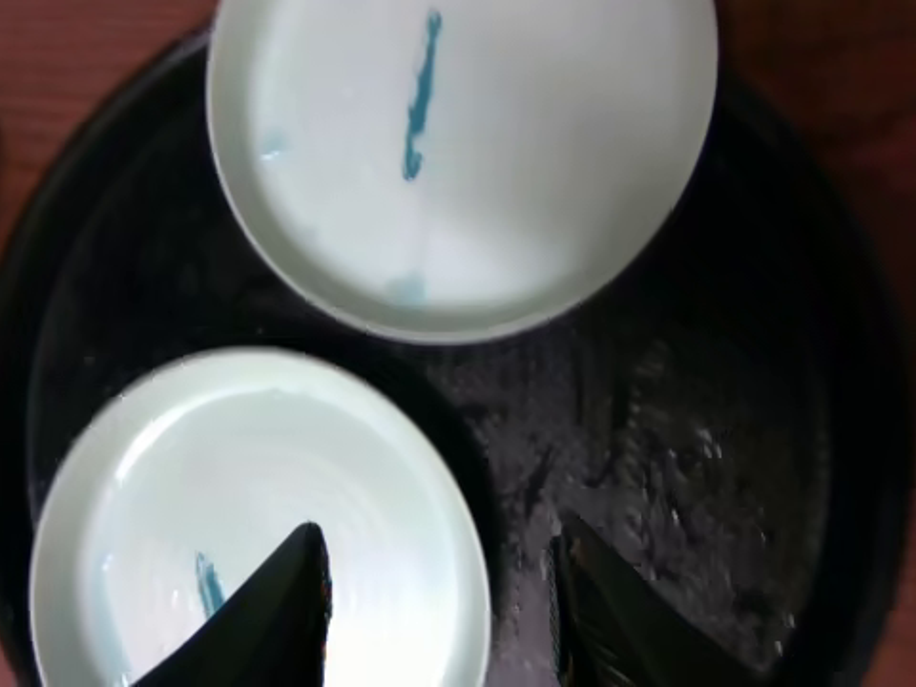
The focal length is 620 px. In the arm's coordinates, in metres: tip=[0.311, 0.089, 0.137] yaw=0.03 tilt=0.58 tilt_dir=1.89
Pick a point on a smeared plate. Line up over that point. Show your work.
Smeared plate: at (247, 445)
Going straight down, the gripper lands at: (494, 481)
Gap right in the image ~ -0.100 m
Gap up in the image ~ 0.012 m
Image right, in the arm's axes = (cos(yaw), sin(yaw)) = (cos(0.03), sin(0.03)) = (1.000, 0.030)
Image up, in the arm's axes = (-sin(yaw), cos(yaw)) = (-0.030, 1.000)
Move = gap right * image right + gap up * image up = -0.100 * (1.000, 0.030) + 0.012 * (-0.030, 1.000) = (-0.100, 0.009) m
Target = tip + move = (0.311, 0.089) + (-0.100, 0.009) = (0.211, 0.098) m
Distance to move = sqrt((-0.100)**2 + 0.009**2) = 0.100 m
Lined up to begin with (within 0.02 m)? 0.100 >= 0.02, so no
